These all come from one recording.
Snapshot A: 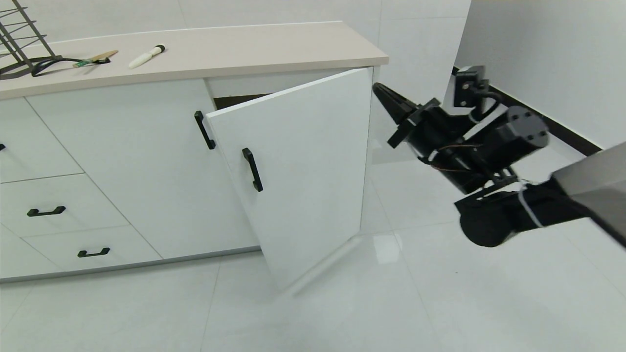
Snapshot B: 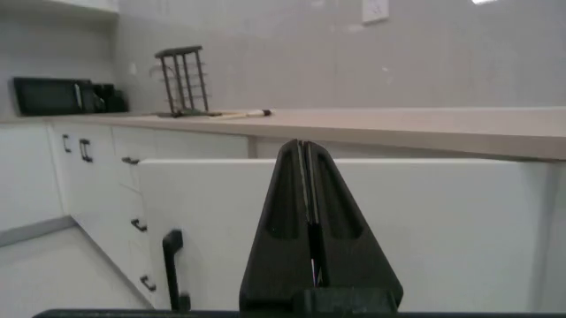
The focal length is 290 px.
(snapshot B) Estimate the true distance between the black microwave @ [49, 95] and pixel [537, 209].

246.0 cm

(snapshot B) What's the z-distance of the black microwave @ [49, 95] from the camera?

190.6 cm

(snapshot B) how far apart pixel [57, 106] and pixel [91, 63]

40.7 cm

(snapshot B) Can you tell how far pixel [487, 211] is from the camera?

25.1 cm

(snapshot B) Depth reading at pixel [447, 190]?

26.8 cm

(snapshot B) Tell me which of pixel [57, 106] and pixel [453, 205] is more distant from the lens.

pixel [57, 106]

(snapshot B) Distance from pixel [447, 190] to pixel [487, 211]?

3.5 cm

